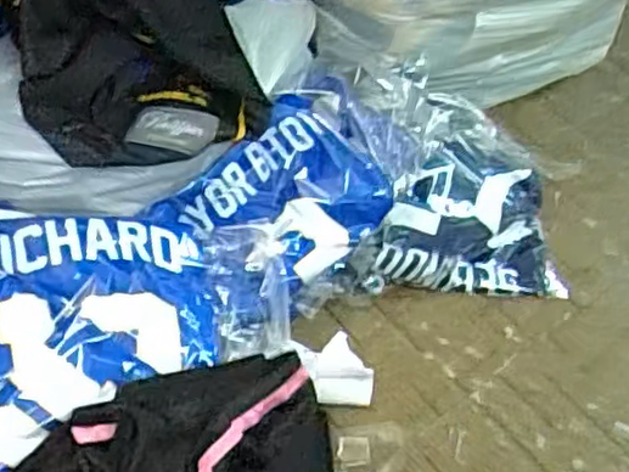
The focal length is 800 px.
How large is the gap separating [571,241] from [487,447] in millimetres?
301

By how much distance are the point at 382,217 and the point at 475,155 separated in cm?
16.6

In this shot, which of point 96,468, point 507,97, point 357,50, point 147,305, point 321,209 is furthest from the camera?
point 507,97

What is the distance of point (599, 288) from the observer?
3.137ft

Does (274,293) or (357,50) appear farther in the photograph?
(357,50)

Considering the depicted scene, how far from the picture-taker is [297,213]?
2.837ft

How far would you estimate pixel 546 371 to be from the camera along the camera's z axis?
874mm

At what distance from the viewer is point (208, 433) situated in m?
0.685

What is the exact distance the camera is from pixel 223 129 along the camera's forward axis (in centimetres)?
82.5

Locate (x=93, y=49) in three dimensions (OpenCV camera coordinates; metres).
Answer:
(-0.221, -0.187, 0.785)

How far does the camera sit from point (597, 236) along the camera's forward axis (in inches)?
39.41

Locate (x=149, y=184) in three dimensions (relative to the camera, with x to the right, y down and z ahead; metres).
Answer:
(-0.170, -0.053, 0.815)

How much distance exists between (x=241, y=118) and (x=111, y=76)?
138 millimetres

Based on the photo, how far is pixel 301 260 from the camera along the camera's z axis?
82.9 cm

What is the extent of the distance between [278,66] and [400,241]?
26.0 cm

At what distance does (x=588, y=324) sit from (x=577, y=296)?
37 mm

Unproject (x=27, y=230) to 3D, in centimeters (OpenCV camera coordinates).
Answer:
(-27.7, -0.5, 76.4)

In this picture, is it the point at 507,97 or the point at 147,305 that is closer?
the point at 147,305

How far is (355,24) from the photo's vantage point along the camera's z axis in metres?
0.951

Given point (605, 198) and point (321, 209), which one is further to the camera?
point (605, 198)

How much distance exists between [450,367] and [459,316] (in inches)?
2.71

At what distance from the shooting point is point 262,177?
0.875 m

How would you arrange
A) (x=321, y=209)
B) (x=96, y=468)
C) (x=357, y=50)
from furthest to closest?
(x=357, y=50) → (x=321, y=209) → (x=96, y=468)
